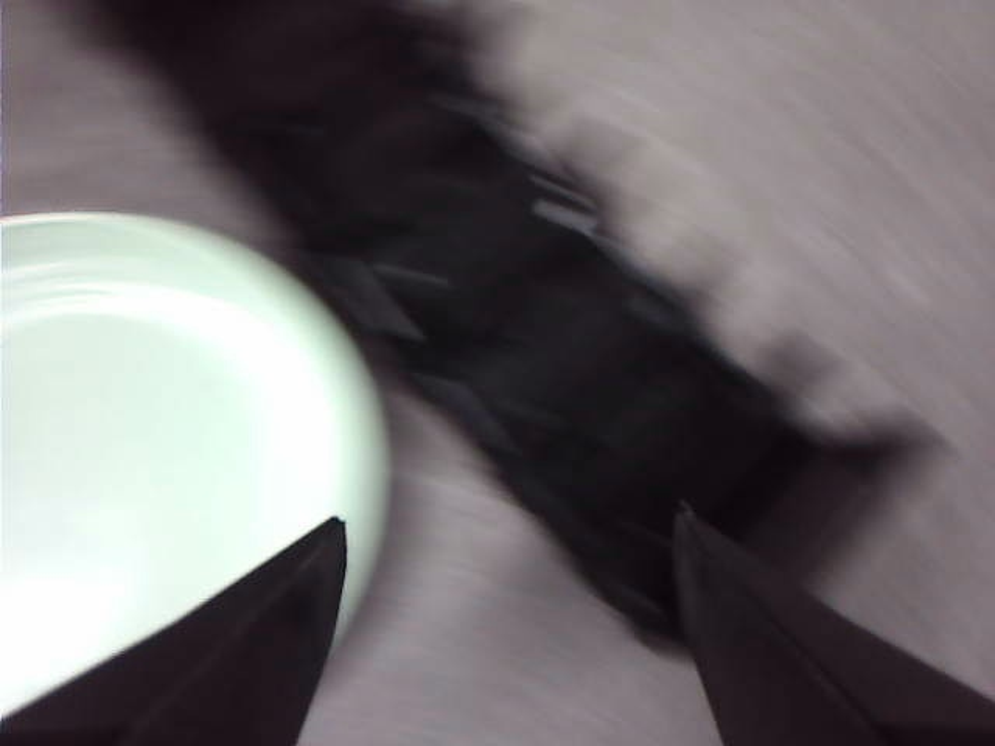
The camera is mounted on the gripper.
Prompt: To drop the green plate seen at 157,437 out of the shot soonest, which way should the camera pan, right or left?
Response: Right.

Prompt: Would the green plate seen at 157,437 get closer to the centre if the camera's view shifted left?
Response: Yes.

